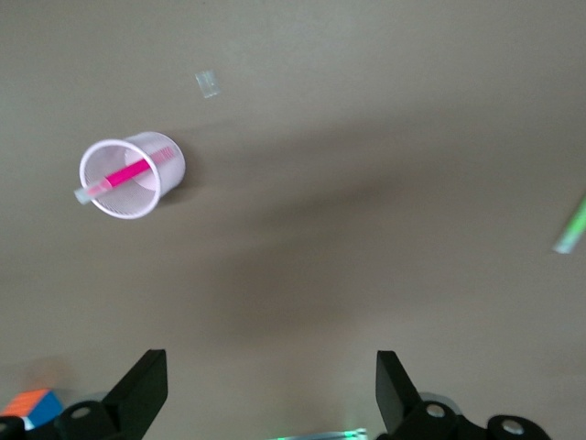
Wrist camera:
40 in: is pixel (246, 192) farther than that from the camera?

no

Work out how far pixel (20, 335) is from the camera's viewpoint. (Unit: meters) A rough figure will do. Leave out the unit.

0.60

